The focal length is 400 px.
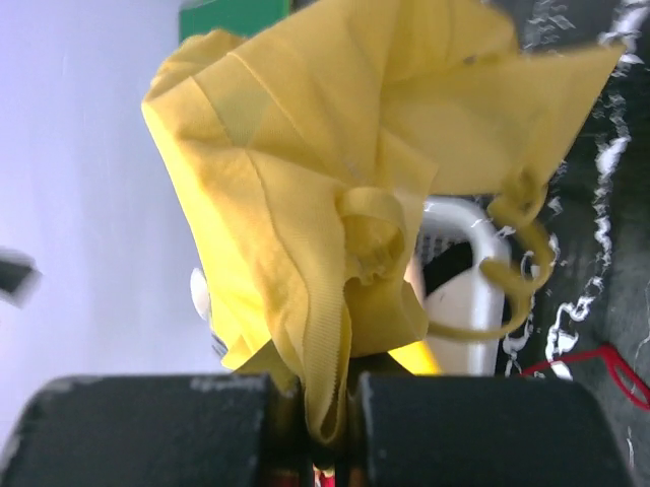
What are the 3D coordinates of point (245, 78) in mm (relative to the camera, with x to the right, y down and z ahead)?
(-20, -41, 95)

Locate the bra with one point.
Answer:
(335, 183)

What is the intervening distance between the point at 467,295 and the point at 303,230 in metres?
0.296

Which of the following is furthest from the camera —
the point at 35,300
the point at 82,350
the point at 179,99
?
the point at 82,350

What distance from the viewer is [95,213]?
756 mm

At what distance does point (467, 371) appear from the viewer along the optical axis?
0.959 feet

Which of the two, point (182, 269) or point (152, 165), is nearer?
point (152, 165)

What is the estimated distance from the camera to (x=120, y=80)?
73.9 cm

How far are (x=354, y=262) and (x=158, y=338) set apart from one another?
2.978 feet

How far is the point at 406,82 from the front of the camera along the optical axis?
13.4cm

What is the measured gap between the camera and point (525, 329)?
14.50 inches

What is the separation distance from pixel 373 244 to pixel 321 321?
2.2 centimetres

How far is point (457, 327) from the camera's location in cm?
32.8

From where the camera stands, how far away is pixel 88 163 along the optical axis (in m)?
0.732

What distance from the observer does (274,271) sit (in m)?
0.075

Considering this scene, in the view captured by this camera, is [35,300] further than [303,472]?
Yes

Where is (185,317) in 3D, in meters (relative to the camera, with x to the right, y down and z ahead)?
(-0.329, 0.159, 0.909)

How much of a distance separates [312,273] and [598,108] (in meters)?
0.337
